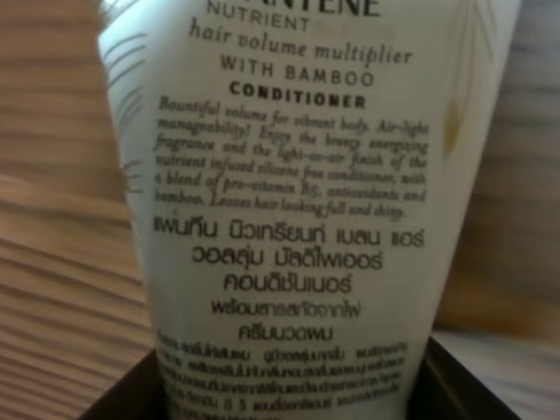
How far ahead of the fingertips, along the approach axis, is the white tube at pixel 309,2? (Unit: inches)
0.3 inches
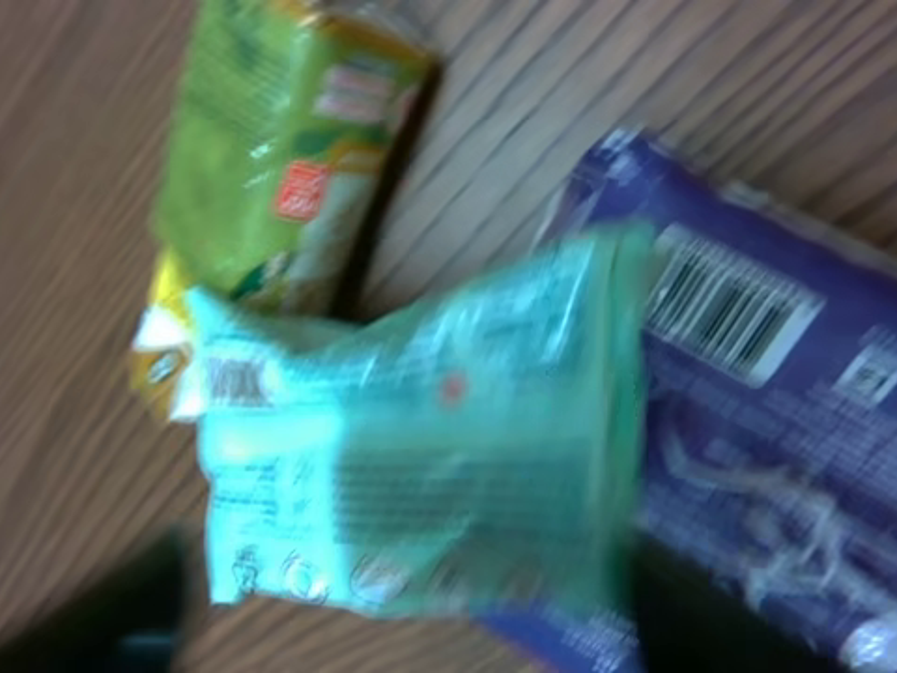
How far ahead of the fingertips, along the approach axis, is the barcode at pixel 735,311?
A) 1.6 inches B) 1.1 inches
A)
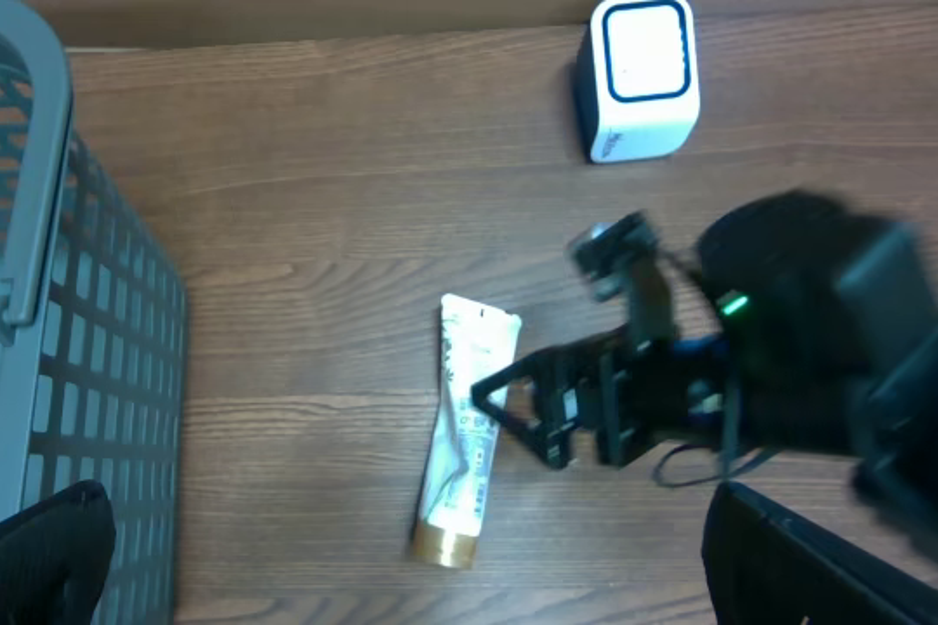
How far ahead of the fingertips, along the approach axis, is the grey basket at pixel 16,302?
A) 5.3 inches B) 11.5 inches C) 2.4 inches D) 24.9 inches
A)
